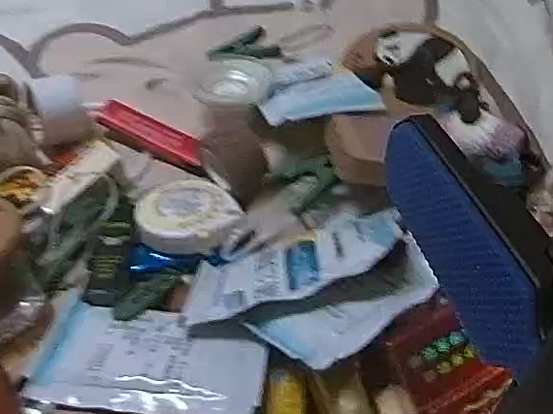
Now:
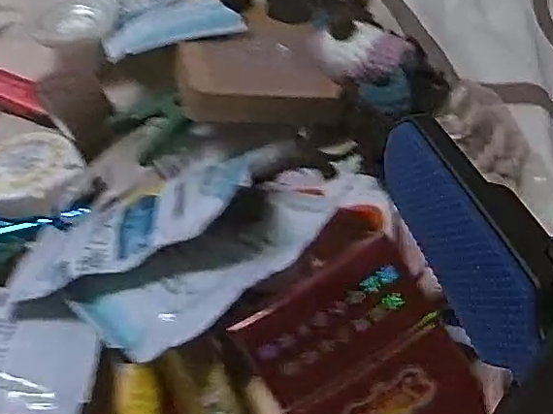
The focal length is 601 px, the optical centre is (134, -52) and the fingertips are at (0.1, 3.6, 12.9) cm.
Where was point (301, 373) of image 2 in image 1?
[437, 380]
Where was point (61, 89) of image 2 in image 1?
[226, 146]
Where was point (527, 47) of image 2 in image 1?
out of view
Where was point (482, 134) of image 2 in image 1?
out of view
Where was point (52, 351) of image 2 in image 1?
[226, 365]
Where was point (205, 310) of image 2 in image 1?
[362, 332]
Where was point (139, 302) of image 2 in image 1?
[307, 324]
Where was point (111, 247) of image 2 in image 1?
[281, 280]
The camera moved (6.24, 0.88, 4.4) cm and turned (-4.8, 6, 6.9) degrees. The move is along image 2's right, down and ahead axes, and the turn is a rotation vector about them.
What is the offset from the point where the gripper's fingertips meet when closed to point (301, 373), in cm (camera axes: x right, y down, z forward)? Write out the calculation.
In image 1: (437, 380)
Lens distortion: too large to triangulate
Estimated depth ~ 13.6 cm
Right of the camera ~ 4.8 cm
Down from the camera ~ 12.2 cm
Offset = (right, down, depth) - fingertips = (4.8, 12.2, 13.6) - (0.1, 3.6, 12.9) = (4.7, 8.6, 0.7) cm
Is that point where the fingertips would close? no
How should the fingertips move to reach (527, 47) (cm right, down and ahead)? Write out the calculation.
In image 1: out of view, so can't triangulate
Estimated depth ~ 25.7 cm
Right of the camera ~ 20.1 cm
Down from the camera ~ 5.1 cm
Offset = (right, down, depth) - fingertips = (20.1, 5.1, 25.7) - (0.1, 3.6, 12.9) = (20.0, 1.5, 12.8) cm
Is that point where the fingertips would close? no
